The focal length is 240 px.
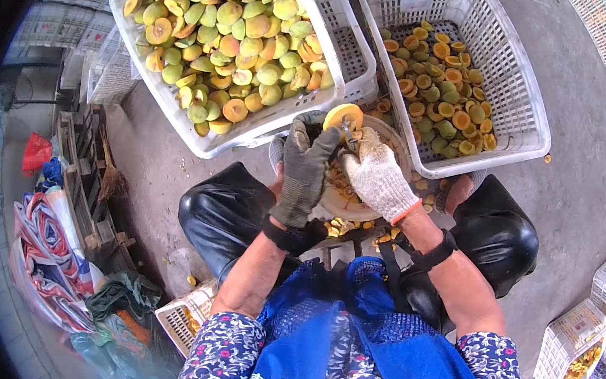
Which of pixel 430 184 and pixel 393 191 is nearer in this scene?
pixel 393 191

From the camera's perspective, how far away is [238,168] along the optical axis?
60.3 cm

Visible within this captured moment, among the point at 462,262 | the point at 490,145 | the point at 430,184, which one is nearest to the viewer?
the point at 462,262

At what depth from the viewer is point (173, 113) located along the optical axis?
44.0cm

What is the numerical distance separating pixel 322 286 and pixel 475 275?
23.9 cm

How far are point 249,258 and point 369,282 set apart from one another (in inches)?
8.10

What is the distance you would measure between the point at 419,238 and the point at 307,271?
8.42 inches

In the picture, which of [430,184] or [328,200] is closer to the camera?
[328,200]

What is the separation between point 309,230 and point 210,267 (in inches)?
8.35

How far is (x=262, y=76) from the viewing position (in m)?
0.449

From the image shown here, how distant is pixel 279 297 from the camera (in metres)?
0.385

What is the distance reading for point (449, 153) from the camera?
0.576 m

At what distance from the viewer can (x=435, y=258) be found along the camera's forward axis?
256 millimetres

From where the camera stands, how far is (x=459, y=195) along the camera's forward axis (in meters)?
0.540

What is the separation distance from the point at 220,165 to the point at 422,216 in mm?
797

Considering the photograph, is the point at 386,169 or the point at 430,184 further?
the point at 430,184

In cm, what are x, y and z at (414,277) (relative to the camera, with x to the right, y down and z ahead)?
(19.3, 15.6, 36.1)

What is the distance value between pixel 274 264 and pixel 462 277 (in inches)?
10.20

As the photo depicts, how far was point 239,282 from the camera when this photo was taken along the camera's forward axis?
0.317 metres

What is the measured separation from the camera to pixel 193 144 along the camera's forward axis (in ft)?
1.565

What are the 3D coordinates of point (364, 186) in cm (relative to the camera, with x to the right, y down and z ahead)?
(7.6, -0.5, 28.6)

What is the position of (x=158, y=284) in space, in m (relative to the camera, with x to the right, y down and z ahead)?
(-0.931, 0.567, 1.191)

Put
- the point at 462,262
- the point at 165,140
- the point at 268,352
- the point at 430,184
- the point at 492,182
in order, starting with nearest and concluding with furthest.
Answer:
the point at 268,352 < the point at 462,262 < the point at 492,182 < the point at 430,184 < the point at 165,140
